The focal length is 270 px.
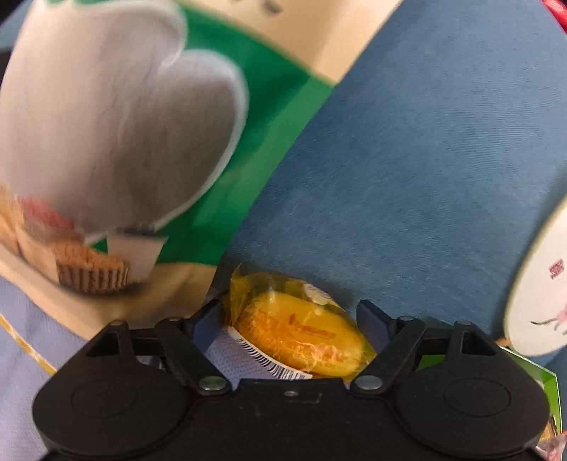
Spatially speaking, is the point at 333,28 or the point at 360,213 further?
the point at 360,213

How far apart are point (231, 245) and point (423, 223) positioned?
0.107 m

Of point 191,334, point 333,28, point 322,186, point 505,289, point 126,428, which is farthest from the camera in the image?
point 505,289

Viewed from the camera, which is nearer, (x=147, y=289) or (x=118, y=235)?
(x=118, y=235)

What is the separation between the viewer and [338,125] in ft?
0.361

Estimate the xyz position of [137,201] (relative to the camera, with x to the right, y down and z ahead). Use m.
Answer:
(-0.052, -0.014, 0.079)

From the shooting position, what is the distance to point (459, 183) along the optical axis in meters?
0.117

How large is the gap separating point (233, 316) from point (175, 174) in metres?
0.076

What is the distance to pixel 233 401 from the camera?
5.3cm

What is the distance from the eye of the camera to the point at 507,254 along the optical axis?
0.133 m

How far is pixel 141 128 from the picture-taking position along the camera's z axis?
64 mm

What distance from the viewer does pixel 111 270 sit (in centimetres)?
8.5

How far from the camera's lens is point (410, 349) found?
0.074 metres

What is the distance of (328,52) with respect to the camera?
6.7 cm

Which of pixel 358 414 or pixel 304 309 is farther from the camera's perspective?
pixel 304 309

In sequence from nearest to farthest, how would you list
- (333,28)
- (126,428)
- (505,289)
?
(126,428) < (333,28) < (505,289)

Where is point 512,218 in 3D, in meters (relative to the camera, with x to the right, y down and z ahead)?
(0.140, -0.016, 0.121)

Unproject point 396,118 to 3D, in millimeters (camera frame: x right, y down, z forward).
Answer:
(49, -58, 106)

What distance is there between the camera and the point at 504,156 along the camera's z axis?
10.6 cm

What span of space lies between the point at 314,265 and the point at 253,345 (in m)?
0.057

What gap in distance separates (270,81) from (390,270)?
0.122 meters

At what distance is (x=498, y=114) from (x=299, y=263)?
0.145m
